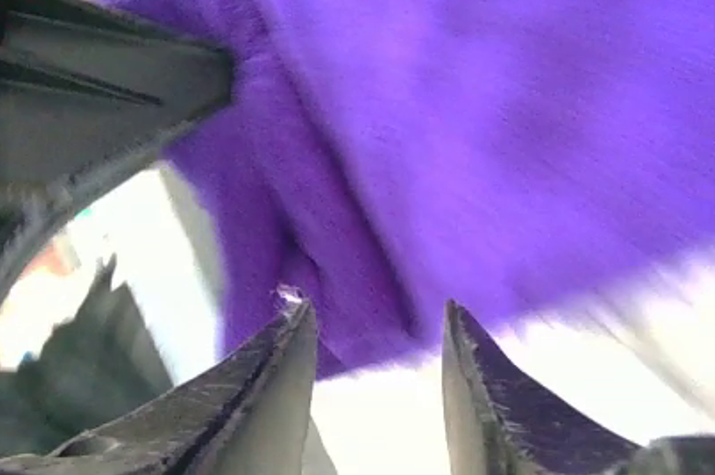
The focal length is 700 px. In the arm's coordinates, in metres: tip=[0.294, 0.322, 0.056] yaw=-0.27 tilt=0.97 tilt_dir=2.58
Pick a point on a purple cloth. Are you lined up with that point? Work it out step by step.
Purple cloth: at (550, 50)
Where the gripper would land if lowered vertically: (502, 259)
Offset right in the image ≈ 0.009 m
Offset up in the image ≈ 0.055 m
Image right, in the arm's axes = (cos(yaw), sin(yaw)) = (cos(-0.27), sin(-0.27)) = (0.964, -0.267)
Image up, in the arm's axes = (-sin(yaw), cos(yaw)) = (0.267, 0.964)
Move = offset right × image right + offset up × image up = 0.009 × (0.964, -0.267) + 0.055 × (0.267, 0.964) = (0.023, 0.051) m
Goal = tip + move = (0.294, 0.322) + (0.023, 0.051) = (0.317, 0.373) m
Distance to move = √(0.023² + 0.051²) = 0.056 m
Lined up (within 0.02 m)? 0.056 ≥ 0.02, so no
